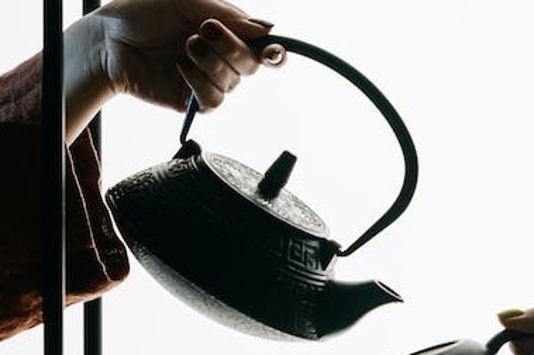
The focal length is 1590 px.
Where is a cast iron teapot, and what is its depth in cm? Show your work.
Pixel: (254, 230)
Endpoints: (113, 213), (378, 233)
Size in the image = sqrt((378 - 113)**2 + (233 - 213)**2) = 266 px
True size ~ 19.5 cm
Depth = focal length * true size / size in the image = 1590 * 19.5 / 266 = 116.6 cm
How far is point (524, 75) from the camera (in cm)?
156.9
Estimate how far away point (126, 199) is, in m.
1.170
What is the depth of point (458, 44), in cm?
157.1
